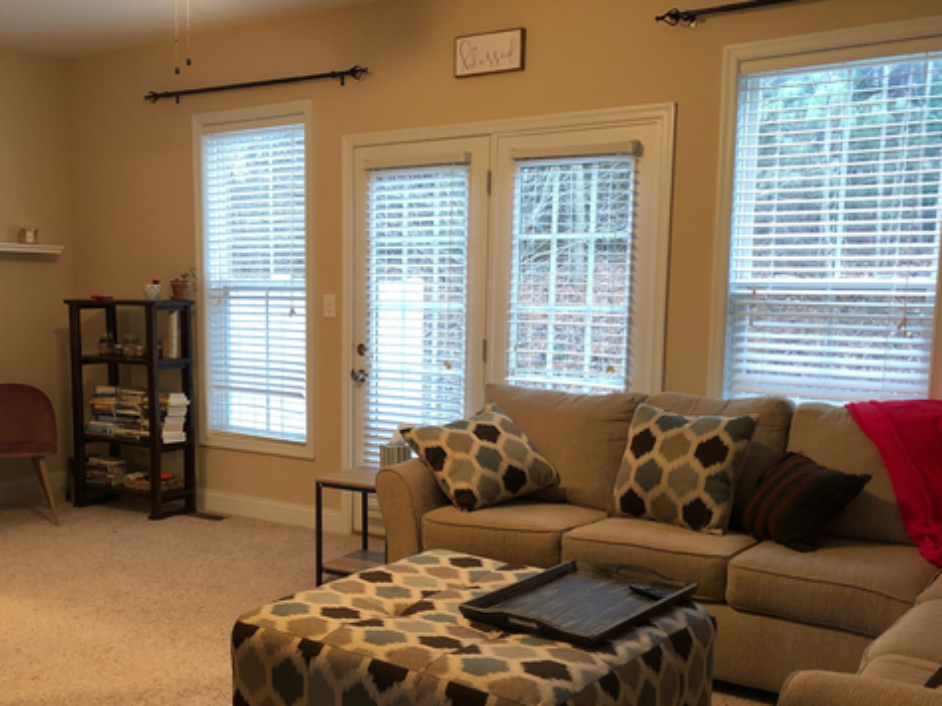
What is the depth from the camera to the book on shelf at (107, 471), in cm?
556.6
